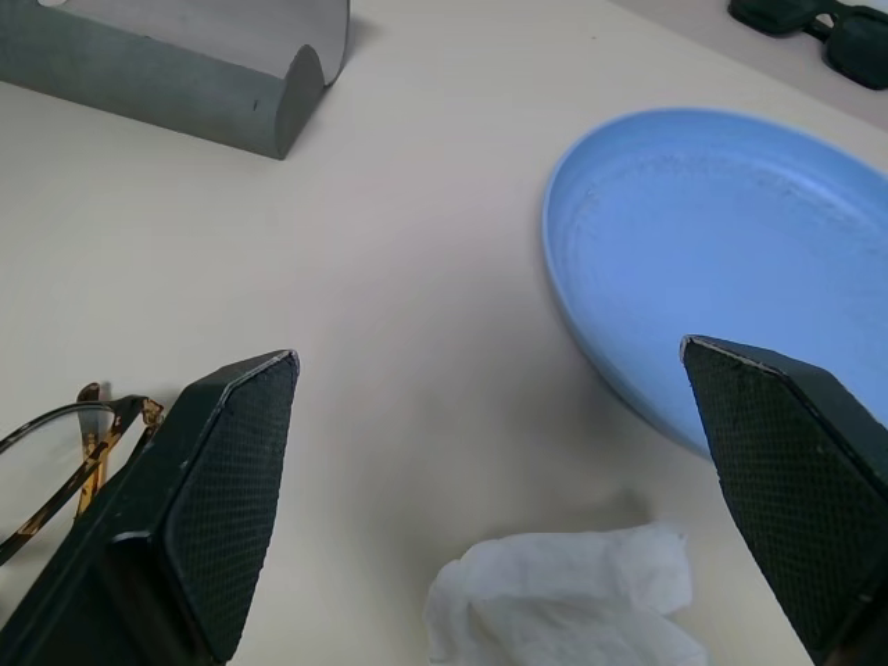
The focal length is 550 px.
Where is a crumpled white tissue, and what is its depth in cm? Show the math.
Pixel: (562, 597)
Opposite edges: (428, 594), (691, 594)
Span in the image = 691 - 428 = 263 px
True span ≈ 7.0 cm
Distance from the camera = focal length * true span / span in the image = 550 * 7.0 / 263 = 14.6 cm
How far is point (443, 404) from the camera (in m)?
0.181
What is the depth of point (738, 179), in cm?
27.6
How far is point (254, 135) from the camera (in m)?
0.231
